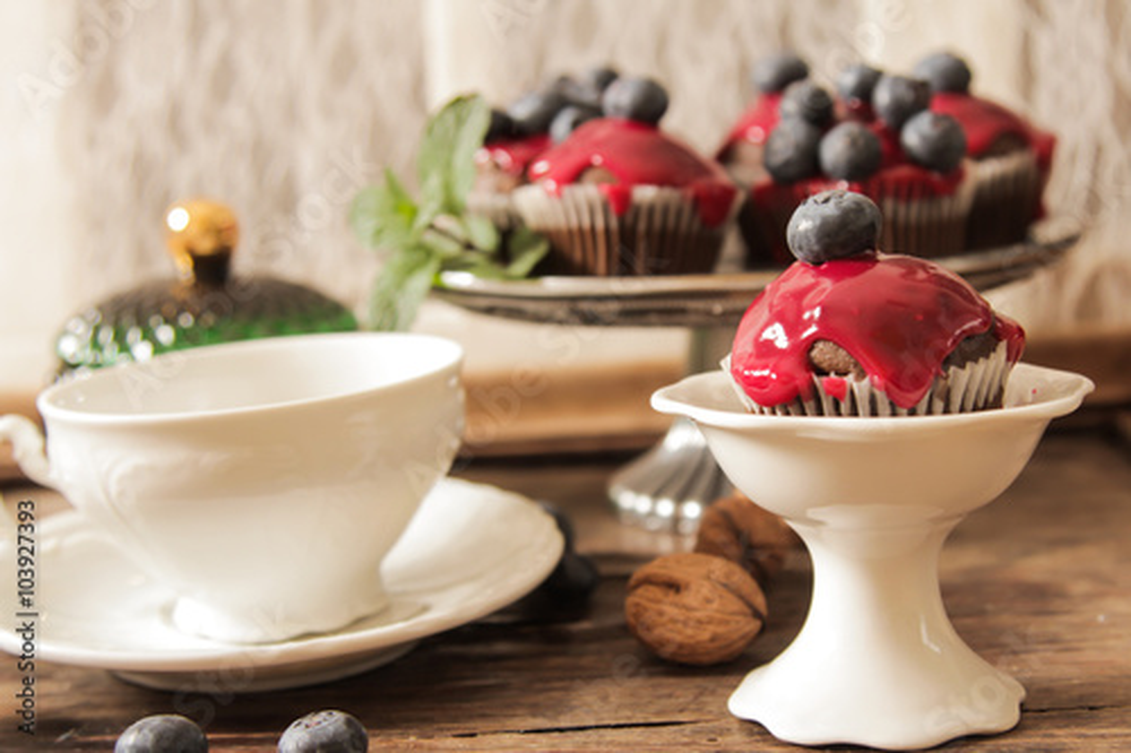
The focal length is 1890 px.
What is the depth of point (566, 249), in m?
0.607
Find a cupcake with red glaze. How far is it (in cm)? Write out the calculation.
Pixel: (867, 329)
Edge pixels: (752, 304), (1019, 358)
Size in the image = √((1019 − 752)² + (358 − 304)²) = 272 px
Physical size ≈ 6.2 cm
Distance = focal length × physical size ÷ size in the image = 1890 × 6.2 ÷ 272 = 43.1 cm
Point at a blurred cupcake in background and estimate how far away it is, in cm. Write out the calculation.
Pixel: (862, 163)
Edge pixels: (763, 166), (964, 161)
Size in the image = √((964 − 763)² + (166 − 161)²) = 201 px
Physical size ≈ 6.3 cm
Distance = focal length × physical size ÷ size in the image = 1890 × 6.3 ÷ 201 = 59.2 cm
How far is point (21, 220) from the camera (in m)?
0.823
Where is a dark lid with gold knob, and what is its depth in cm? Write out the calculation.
Pixel: (195, 301)
Edge pixels: (59, 335), (340, 304)
Size in the image = √((340 − 59)² + (335 − 304)²) = 283 px
Physical size ≈ 9.6 cm
Distance = focal length × physical size ÷ size in the image = 1890 × 9.6 ÷ 283 = 64.1 cm
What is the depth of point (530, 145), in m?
0.646
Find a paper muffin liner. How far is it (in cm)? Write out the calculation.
Pixel: (878, 405)
Edge pixels: (745, 405), (1007, 381)
Size in the image = √((1007 − 745)² + (405 − 381)²) = 263 px
Physical size ≈ 6.0 cm
Distance = focal length × physical size ÷ size in the image = 1890 × 6.0 ÷ 263 = 43.1 cm
